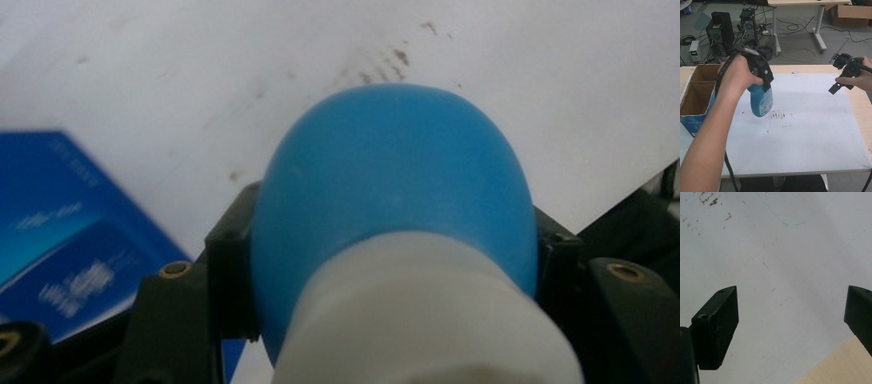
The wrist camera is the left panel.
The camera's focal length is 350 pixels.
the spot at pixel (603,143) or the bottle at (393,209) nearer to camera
The bottle at (393,209), I think.
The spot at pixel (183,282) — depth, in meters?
It's roughly 0.068 meters from the lens.
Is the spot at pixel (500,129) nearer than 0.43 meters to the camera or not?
Yes
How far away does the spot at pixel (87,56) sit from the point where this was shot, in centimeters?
I'd estimate 28.7 centimeters.
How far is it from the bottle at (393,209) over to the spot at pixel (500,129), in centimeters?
I'd say 28.3 centimeters.
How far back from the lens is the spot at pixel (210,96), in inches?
Around 11.7 inches.
